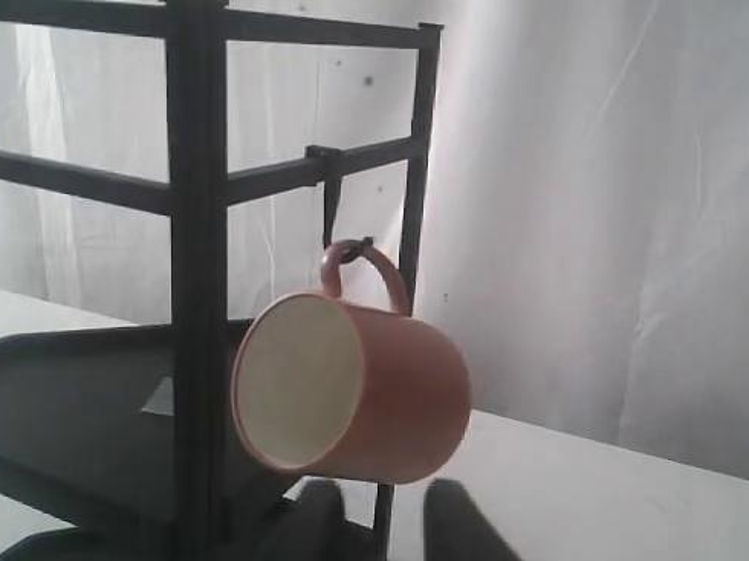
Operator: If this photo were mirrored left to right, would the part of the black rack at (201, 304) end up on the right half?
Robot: Yes.
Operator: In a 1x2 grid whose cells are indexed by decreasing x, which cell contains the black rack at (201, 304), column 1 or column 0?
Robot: Column 1.
